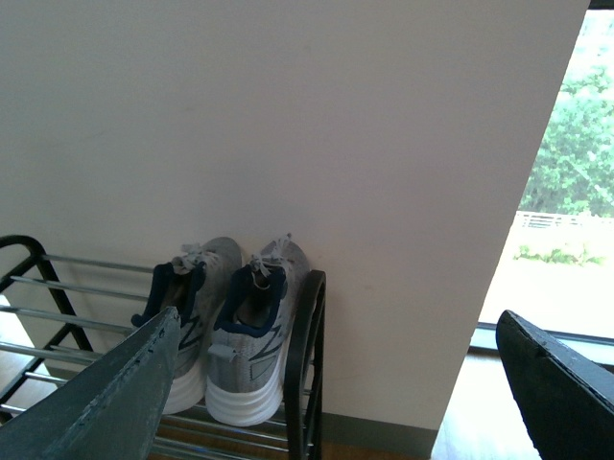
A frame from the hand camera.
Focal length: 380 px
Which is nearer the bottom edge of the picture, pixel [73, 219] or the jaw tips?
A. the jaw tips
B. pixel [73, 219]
A
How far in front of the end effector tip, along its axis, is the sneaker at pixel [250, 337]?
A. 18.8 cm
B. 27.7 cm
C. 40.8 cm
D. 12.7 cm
A
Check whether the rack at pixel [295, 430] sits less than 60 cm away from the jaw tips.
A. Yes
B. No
A
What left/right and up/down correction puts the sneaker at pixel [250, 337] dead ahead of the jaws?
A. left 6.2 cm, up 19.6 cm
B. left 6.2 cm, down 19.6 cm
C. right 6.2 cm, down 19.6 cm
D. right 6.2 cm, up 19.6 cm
B
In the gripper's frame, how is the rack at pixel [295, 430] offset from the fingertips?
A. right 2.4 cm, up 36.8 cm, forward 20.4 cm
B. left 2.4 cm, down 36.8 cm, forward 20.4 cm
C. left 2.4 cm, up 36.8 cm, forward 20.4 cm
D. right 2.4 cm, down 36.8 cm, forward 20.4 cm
B
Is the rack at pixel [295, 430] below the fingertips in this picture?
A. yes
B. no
A
